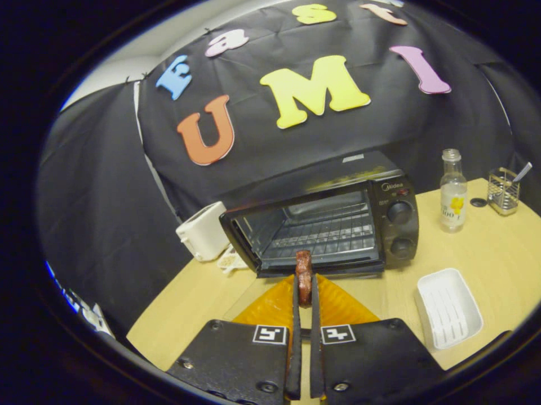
Which is nearer in depth, the spot at <285, 304> or the spot at <411, 305>? Reply in plain English.
The nearer one is the spot at <285, 304>.
depth of the spot at <257, 131>
Reply in plain English.
Its depth is about 65.6 centimetres.
I'd like to know which is nearer the camera: the spot at <298, 196> or the spot at <347, 133>. Reply in plain English.
The closer one is the spot at <298, 196>.
